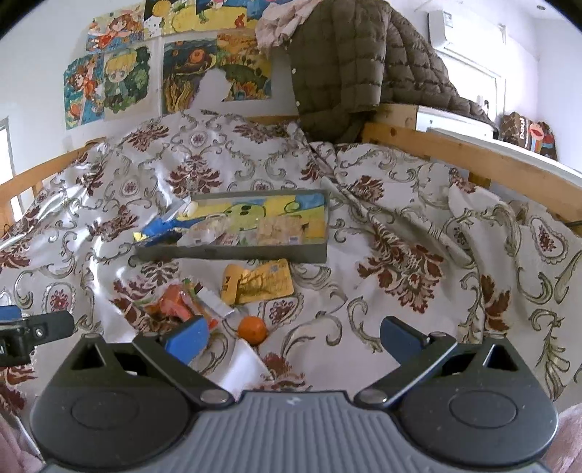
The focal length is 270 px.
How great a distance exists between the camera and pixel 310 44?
75.5 cm

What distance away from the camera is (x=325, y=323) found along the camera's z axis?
0.29 m

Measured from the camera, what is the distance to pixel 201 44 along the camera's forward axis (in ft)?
2.99

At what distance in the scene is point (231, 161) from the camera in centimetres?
74.9

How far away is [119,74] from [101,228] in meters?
0.93

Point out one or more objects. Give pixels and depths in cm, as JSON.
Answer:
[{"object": "yellow packet", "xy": [258, 282], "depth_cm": 37.2}, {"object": "small orange fruit", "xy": [252, 329], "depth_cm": 28.7}]

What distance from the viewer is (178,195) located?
0.66 m

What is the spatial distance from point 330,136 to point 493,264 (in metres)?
0.75

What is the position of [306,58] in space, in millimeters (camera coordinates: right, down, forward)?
(46, -707, 796)

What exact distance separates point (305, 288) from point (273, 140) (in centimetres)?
62.2

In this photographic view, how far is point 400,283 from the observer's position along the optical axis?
33.6cm

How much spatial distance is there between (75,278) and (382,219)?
55.5 centimetres

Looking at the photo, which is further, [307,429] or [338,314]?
[338,314]

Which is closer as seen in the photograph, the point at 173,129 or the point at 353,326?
the point at 353,326

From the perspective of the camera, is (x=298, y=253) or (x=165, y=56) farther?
(x=165, y=56)

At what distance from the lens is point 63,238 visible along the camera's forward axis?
0.40 metres

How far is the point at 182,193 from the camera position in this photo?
0.67 m

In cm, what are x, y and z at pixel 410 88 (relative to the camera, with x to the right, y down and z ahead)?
(38.7, -54.5, 71.5)
